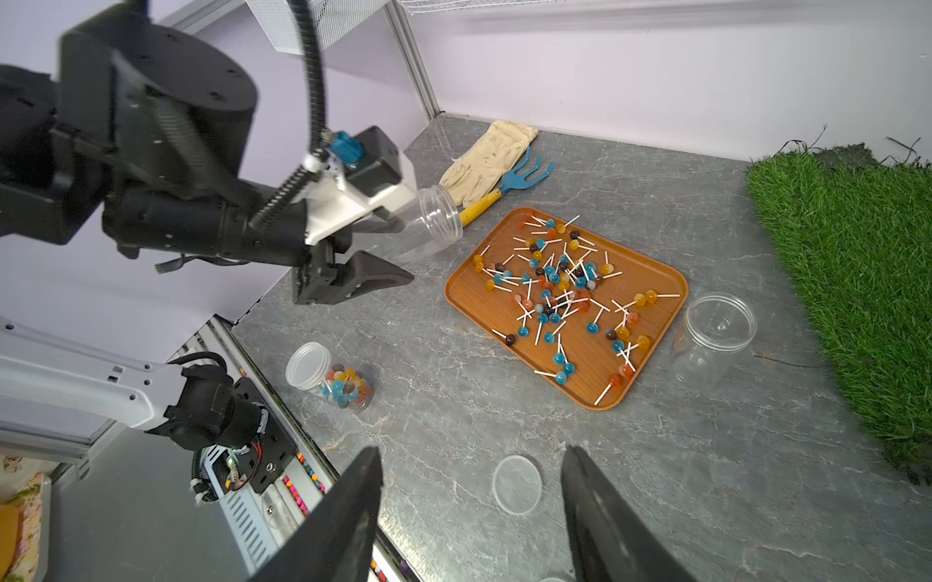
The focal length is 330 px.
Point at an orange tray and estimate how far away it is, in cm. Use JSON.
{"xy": [655, 282], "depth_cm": 45.4}
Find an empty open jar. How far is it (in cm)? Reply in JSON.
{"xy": [711, 338], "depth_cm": 29.4}
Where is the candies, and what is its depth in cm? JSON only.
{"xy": [555, 291], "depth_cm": 49.3}
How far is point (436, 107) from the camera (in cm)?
92.1
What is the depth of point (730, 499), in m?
0.318
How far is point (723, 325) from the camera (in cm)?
30.4
